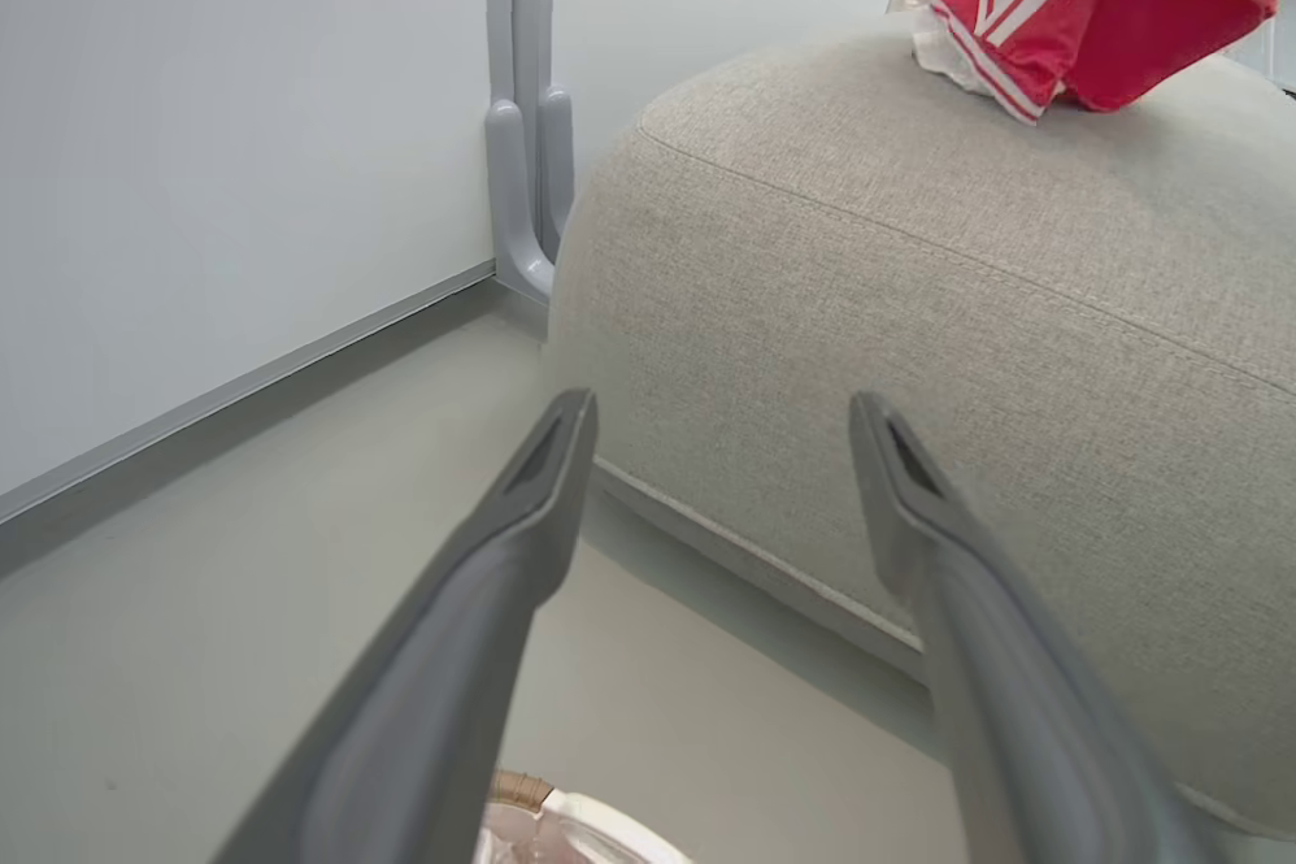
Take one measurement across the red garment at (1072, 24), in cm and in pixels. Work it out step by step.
Actual size ≈ 15.3 cm
Edge pixels: (946, 24), (1257, 24)
Apparent size = 1257 - 946 = 311 px
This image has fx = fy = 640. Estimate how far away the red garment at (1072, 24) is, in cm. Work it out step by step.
Depth = focal length × actual size / apparent size = 640 × 15.3 / 311 = 31.5 cm
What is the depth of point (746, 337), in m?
0.321
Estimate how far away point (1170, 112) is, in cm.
40.8
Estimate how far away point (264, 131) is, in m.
0.414
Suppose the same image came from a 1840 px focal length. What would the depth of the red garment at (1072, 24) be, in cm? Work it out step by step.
Depth = focal length × actual size / apparent size = 1840 × 15.3 / 311 = 90.5 cm
